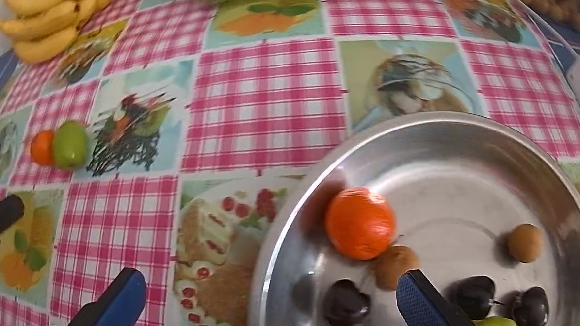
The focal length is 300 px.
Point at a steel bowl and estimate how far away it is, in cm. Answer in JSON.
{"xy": [459, 178], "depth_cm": 17.7}
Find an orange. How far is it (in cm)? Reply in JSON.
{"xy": [360, 222], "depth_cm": 15.0}
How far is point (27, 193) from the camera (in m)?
0.252
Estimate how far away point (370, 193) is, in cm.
16.0
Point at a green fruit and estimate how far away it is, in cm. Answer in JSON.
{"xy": [70, 140], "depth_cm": 23.1}
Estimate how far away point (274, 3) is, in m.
0.284
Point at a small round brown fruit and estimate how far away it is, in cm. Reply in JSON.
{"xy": [524, 242], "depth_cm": 13.7}
